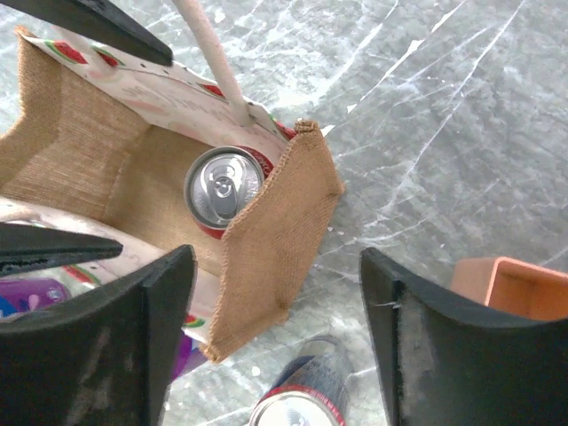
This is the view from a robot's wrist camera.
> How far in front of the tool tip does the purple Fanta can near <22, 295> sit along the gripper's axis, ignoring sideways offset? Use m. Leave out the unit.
0.055
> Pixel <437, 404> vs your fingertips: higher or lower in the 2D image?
lower
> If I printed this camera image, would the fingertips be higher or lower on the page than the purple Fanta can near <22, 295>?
higher
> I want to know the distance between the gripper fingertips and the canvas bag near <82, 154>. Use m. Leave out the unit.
0.216
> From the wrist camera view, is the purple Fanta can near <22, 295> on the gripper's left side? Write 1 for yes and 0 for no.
1
